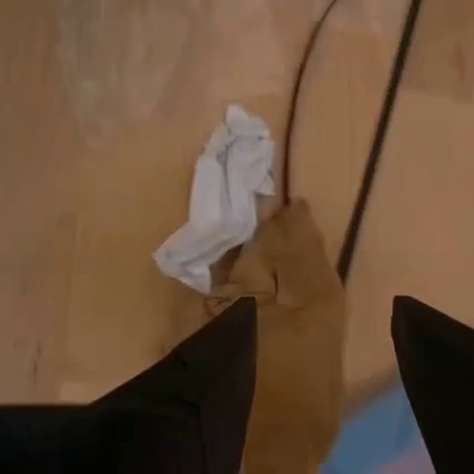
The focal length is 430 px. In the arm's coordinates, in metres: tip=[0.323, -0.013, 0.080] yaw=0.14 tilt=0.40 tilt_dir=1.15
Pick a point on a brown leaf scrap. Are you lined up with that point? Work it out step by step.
Brown leaf scrap: pixel (294, 285)
Going straight down, the gripper lands at: (276, 284)
Gap right in the picture: about 0.008 m
Gap up in the picture: about -0.001 m
Picture right, in the arm's axes = (cos(yaw), sin(yaw)) = (cos(0.14), sin(0.14)) = (0.990, 0.140)
Picture up, in the arm's axes = (-sin(yaw), cos(yaw)) = (-0.140, 0.990)
Move = gap right * picture right + gap up * picture up = 0.008 * (0.990, 0.140) + (-0.001) * (-0.140, 0.990) = (0.008, 0.000) m
Goal = tip + move = (0.323, -0.013) + (0.008, 0.000) = (0.331, -0.013) m
Length of the move = sqrt(0.008^2 + 0.000^2) = 0.008 m
Lined up (within 0.02 m)? 0.008 < 0.02, so yes
